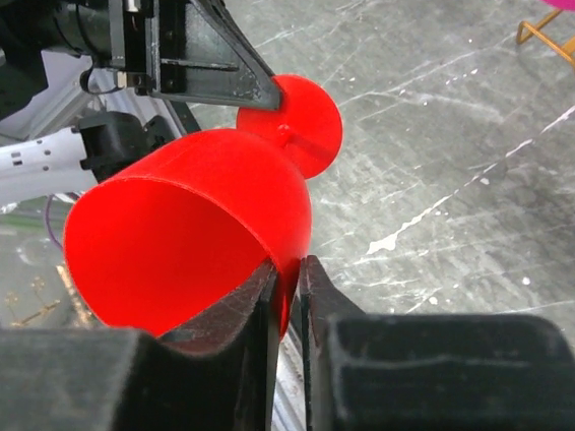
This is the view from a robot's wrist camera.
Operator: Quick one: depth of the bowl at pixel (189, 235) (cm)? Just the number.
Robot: 19.1
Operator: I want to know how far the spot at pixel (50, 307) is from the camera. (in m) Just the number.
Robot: 0.697
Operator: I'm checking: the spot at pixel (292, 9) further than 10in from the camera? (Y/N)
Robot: Y.
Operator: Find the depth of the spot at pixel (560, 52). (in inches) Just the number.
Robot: 14.6
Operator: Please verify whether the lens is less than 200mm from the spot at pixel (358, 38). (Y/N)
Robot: N.
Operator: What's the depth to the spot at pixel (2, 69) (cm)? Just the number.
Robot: 28.6
